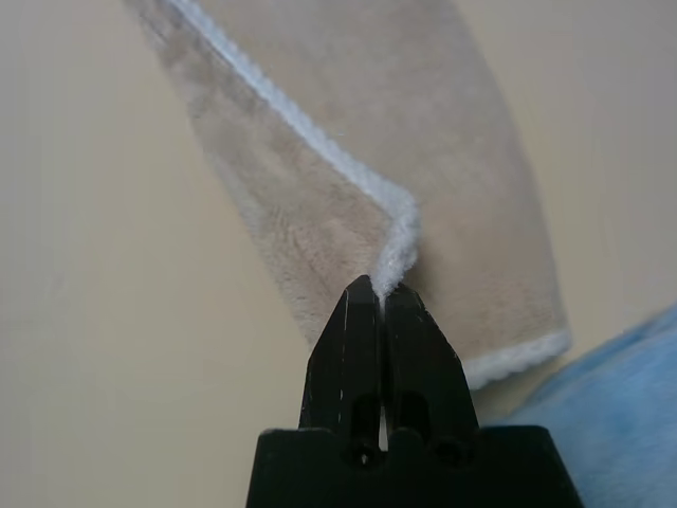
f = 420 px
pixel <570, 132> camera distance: 25 centimetres
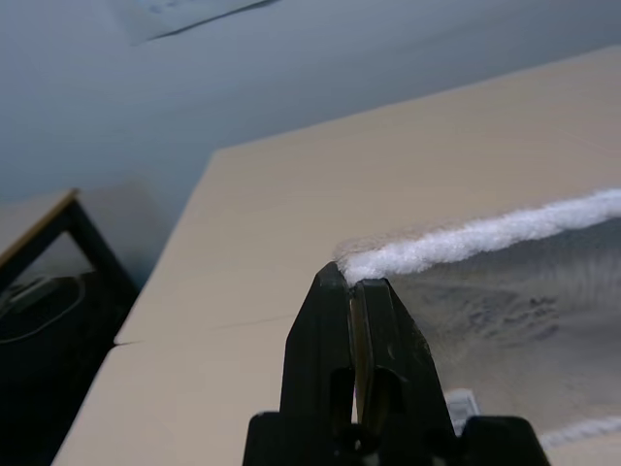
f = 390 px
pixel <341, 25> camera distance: 109 centimetres
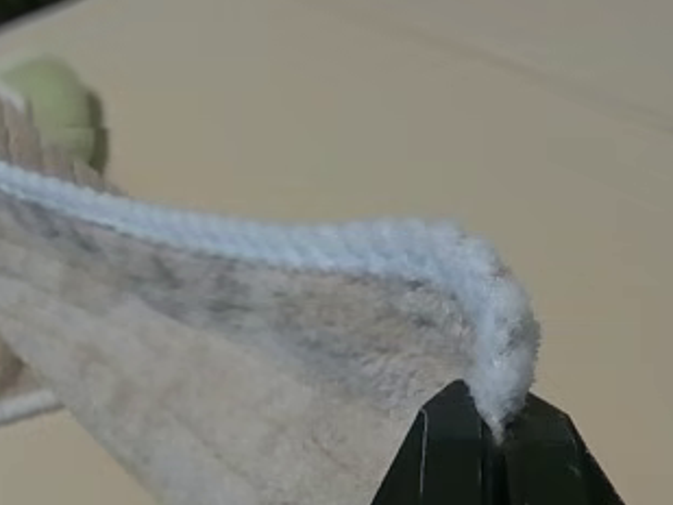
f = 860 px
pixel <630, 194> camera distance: 42 centimetres
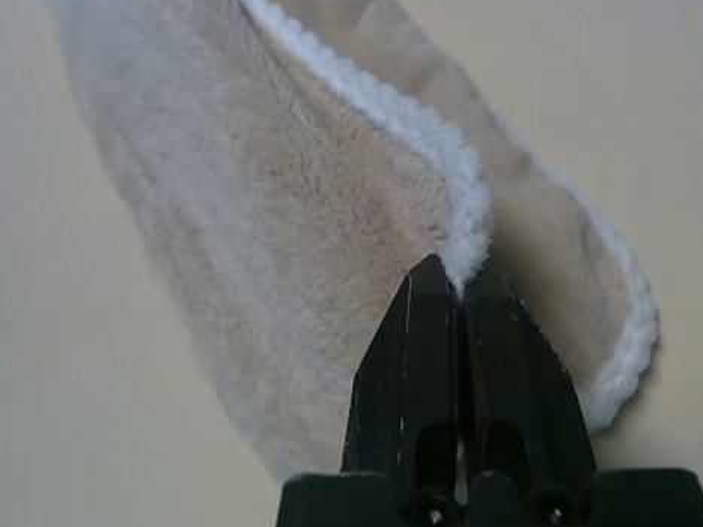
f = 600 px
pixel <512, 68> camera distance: 22 centimetres
